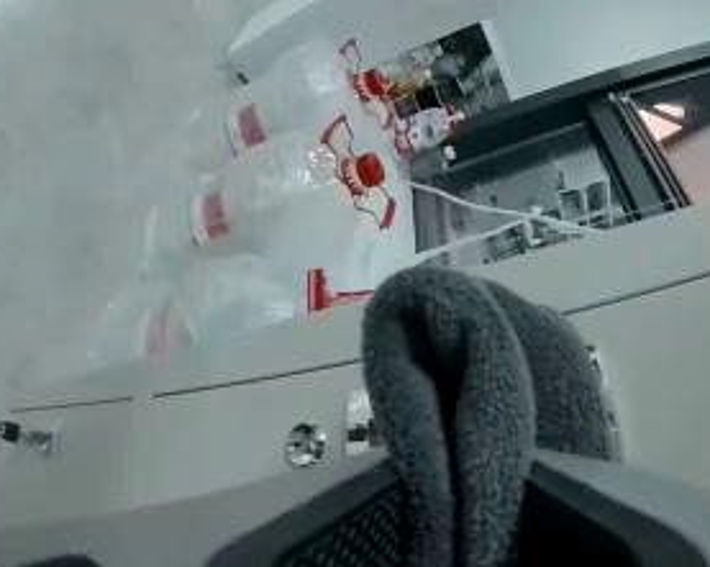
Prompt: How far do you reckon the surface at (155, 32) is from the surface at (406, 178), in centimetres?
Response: The surface at (406, 178) lies at a distance from the surface at (155, 32) of about 85 centimetres.

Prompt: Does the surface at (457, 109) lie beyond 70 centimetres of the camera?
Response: Yes

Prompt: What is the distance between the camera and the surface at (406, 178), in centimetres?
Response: The distance between the lens and the surface at (406, 178) is 121 centimetres.

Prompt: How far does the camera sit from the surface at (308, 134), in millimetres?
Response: From where the picture was taken, the surface at (308, 134) is about 669 millimetres away.

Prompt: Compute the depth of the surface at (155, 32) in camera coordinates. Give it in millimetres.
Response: The distance between the lens and the surface at (155, 32) is 927 millimetres.

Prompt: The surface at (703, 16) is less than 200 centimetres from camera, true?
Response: Yes

